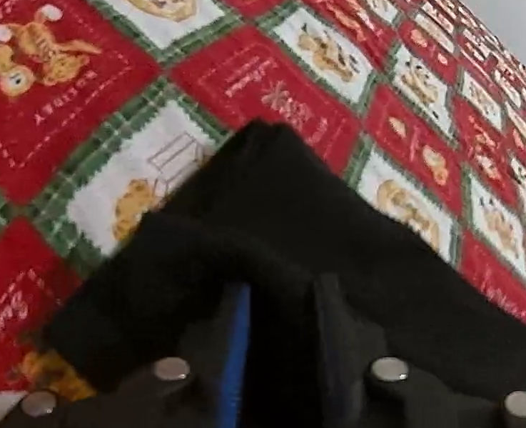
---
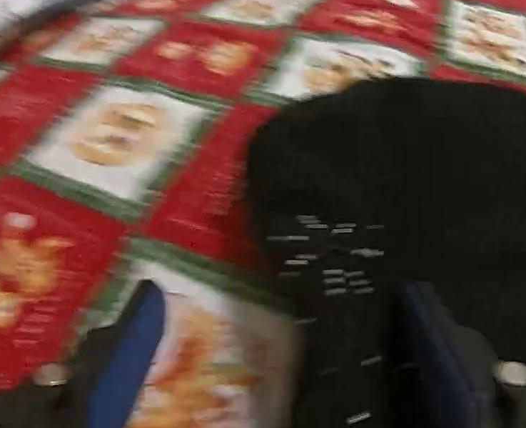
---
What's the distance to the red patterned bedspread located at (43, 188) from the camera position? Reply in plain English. Maybe 19.4 cm.
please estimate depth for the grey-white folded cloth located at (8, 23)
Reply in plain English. Maybe 29.3 cm.
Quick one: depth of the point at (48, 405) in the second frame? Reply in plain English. Looks like 6.9 cm.
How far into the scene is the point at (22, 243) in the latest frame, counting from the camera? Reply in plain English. It's roughly 17.3 cm from the lens.
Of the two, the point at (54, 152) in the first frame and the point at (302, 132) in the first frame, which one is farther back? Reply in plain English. It's the point at (302, 132) in the first frame.
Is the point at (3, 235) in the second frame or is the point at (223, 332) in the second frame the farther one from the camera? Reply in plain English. The point at (3, 235) in the second frame is further.
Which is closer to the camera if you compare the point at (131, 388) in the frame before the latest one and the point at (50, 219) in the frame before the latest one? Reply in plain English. The point at (131, 388) in the frame before the latest one is closer.
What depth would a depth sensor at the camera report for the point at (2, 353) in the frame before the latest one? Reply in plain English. About 10.9 cm from the camera.
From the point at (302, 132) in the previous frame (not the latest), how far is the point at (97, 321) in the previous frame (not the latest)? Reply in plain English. ~14.8 cm
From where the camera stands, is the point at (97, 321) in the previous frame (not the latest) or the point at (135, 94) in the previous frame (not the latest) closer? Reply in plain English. The point at (97, 321) in the previous frame (not the latest), by the look of it.
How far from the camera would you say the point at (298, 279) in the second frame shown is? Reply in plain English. It's about 11.1 cm away.
